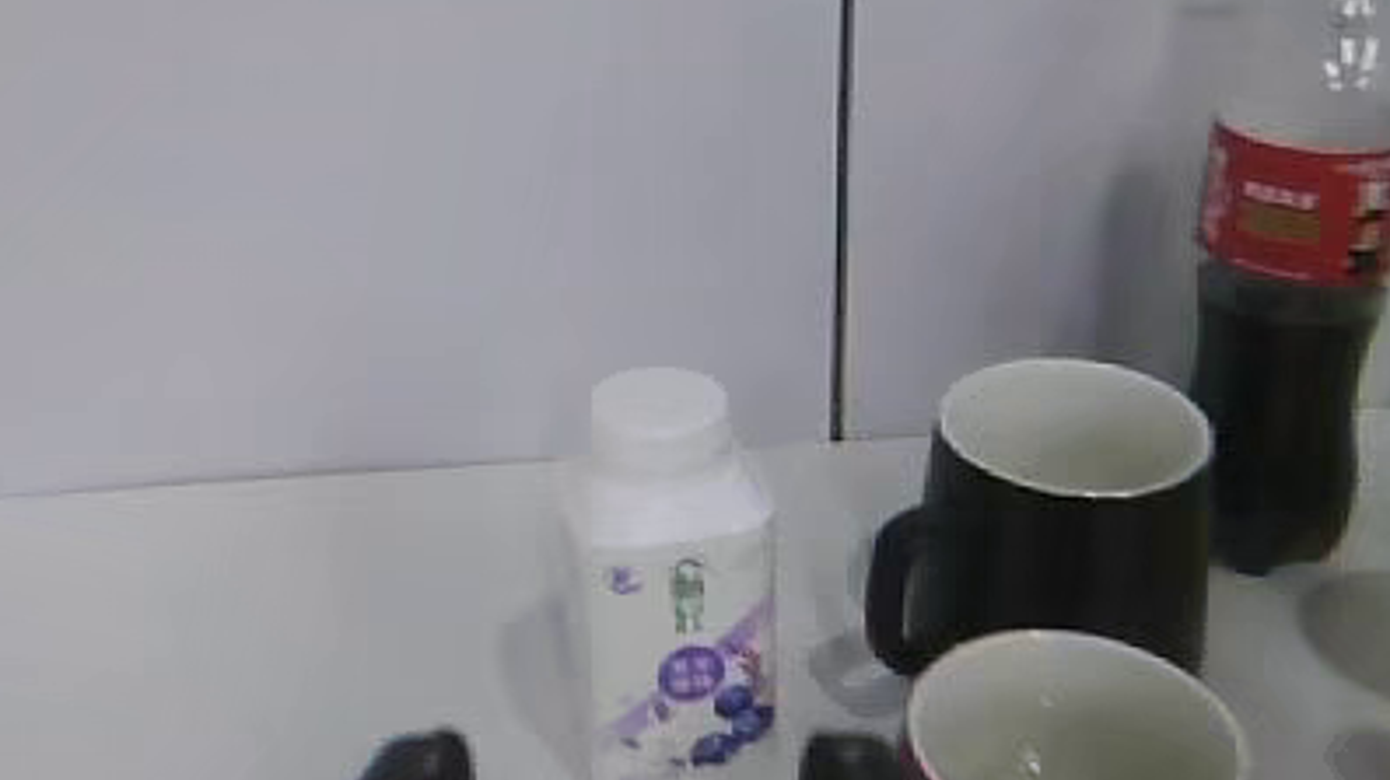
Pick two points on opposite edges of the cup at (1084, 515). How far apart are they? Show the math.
Actual size: about 9.0 cm
Opposite edges: (898, 515), (1209, 515)
Size in pixels = 1209 - 898 = 311 px
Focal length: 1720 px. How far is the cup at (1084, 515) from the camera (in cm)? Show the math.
Distance from the camera = focal length * actual size / size in pixels = 1720 * 9.0 / 311 = 49.8 cm
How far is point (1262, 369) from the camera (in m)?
0.562
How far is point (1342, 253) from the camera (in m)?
0.535
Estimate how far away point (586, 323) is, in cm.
65.1
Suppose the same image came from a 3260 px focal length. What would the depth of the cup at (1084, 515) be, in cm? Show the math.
Distance from the camera = focal length * actual size / size in pixels = 3260 * 9.0 / 311 = 94.3 cm
